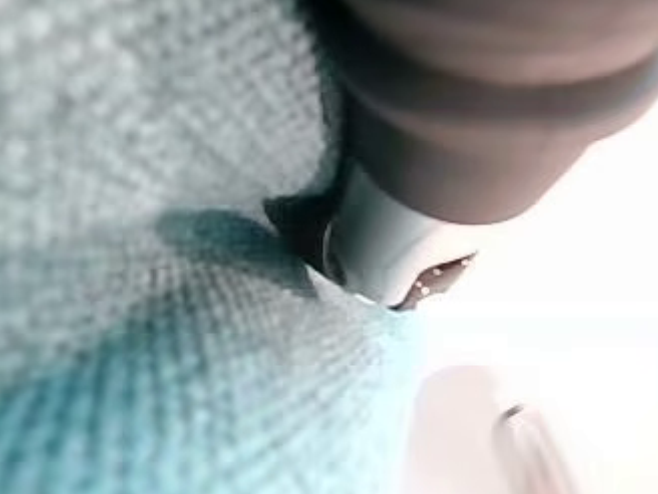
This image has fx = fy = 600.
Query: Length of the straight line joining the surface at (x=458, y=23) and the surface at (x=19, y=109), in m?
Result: As the crow flies, the surface at (x=458, y=23) to the surface at (x=19, y=109) is 0.044 m.
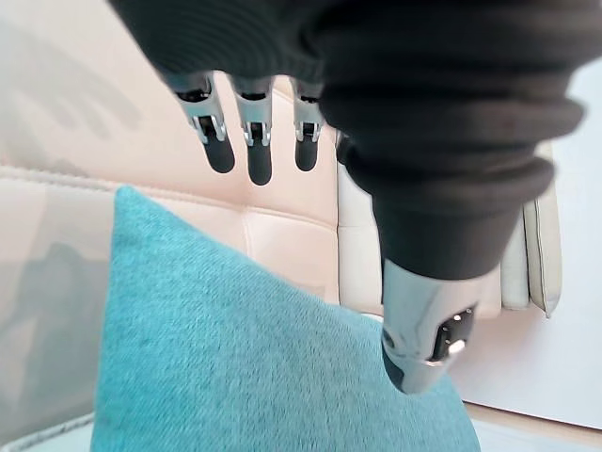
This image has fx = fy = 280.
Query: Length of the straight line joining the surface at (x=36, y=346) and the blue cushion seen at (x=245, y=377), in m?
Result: As the crow flies, the surface at (x=36, y=346) to the blue cushion seen at (x=245, y=377) is 0.159 m.
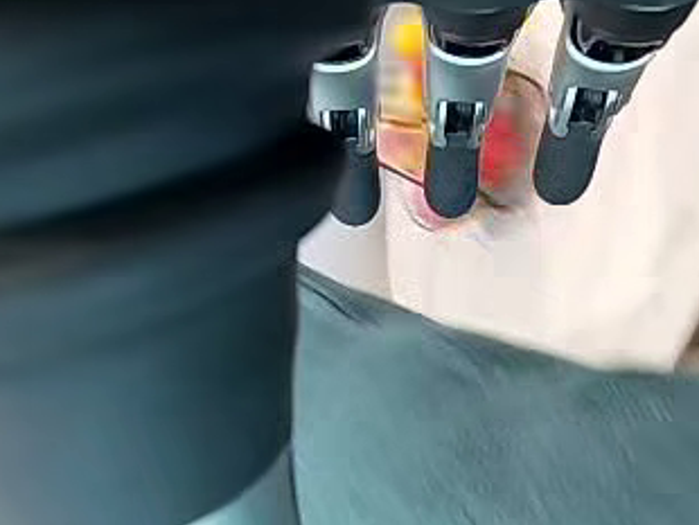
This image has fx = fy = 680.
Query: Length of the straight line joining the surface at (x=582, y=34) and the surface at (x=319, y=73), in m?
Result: As the crow flies, the surface at (x=582, y=34) to the surface at (x=319, y=73) is 0.054 m.
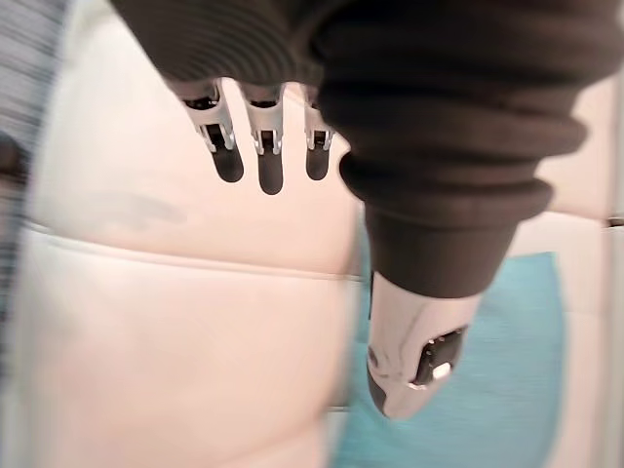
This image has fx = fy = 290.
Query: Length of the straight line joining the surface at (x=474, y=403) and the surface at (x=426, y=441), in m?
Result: As the crow flies, the surface at (x=474, y=403) to the surface at (x=426, y=441) is 0.077 m.
